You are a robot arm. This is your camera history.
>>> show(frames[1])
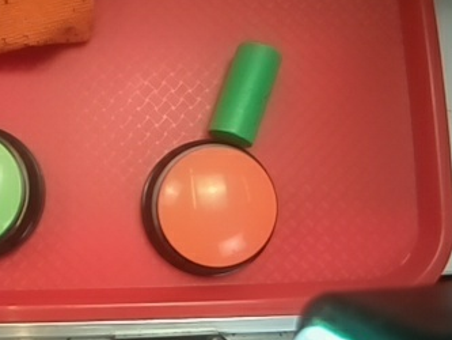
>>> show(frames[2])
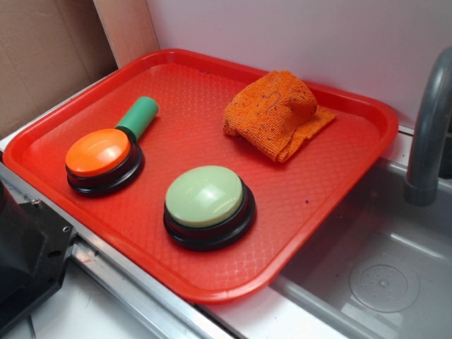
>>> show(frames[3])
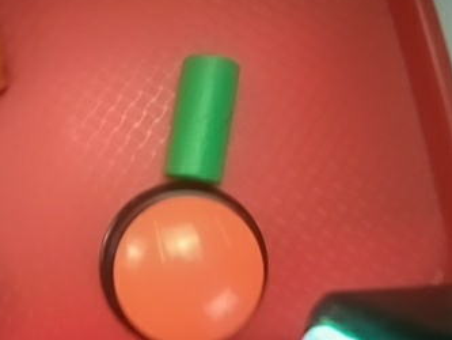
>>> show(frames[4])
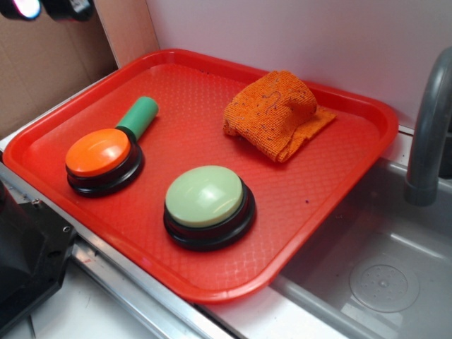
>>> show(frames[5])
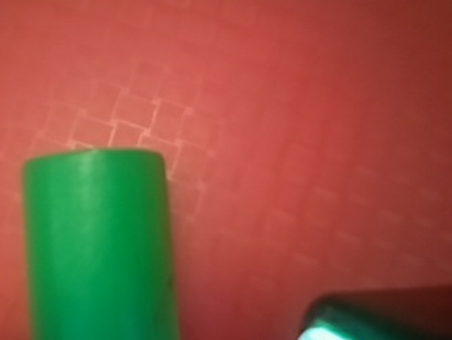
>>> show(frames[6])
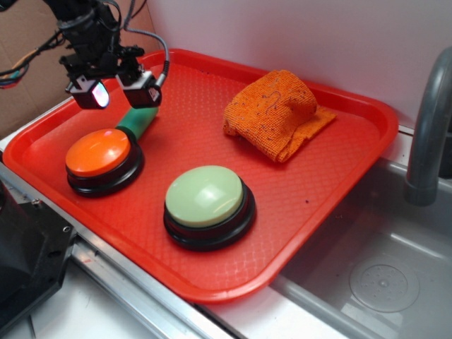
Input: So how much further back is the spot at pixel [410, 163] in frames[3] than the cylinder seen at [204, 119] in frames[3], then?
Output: 47 mm
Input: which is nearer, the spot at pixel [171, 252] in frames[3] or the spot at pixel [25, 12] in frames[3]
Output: the spot at pixel [171, 252] in frames[3]
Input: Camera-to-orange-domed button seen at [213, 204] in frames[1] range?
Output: 273 mm
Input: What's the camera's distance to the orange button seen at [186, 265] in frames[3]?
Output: 212 mm
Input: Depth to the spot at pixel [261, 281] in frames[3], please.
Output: 220 mm
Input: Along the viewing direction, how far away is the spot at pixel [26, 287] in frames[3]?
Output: 226 mm
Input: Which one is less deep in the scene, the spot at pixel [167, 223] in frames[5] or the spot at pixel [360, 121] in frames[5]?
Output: the spot at pixel [167, 223] in frames[5]
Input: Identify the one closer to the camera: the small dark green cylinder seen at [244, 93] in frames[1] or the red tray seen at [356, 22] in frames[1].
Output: the small dark green cylinder
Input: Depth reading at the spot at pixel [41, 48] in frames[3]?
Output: 244 mm
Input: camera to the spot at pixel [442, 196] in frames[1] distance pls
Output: 330 mm
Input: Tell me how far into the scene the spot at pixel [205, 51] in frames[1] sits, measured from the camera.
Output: 317 mm
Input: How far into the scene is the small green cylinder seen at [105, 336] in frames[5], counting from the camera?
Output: 74 mm
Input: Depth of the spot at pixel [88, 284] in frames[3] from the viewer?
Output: 232 mm
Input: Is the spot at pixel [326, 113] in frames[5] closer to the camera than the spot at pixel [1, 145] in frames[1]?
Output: yes
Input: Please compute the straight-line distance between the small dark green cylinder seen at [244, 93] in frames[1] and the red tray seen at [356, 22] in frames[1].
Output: 114 mm
